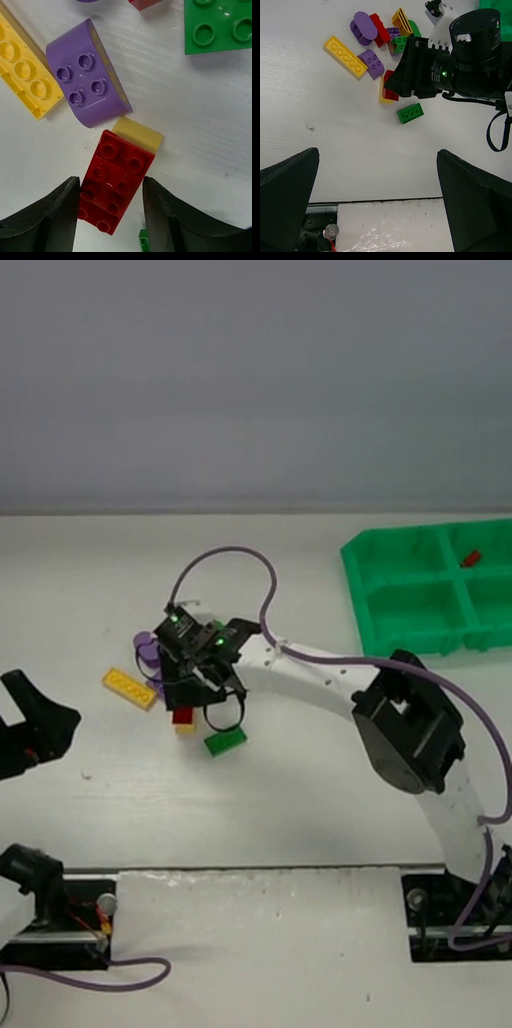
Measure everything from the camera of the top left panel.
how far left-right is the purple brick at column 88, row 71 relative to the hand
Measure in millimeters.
Roughly 13 mm left.
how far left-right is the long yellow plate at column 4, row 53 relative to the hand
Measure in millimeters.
Roughly 72 mm left.
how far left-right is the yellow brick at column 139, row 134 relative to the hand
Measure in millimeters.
Roughly 18 mm right.
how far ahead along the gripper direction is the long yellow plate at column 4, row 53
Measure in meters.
Looks like 0.072 m.
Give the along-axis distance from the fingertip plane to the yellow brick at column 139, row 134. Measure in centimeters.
Still 2.7 cm.
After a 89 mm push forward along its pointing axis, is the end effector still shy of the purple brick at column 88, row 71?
Nope.
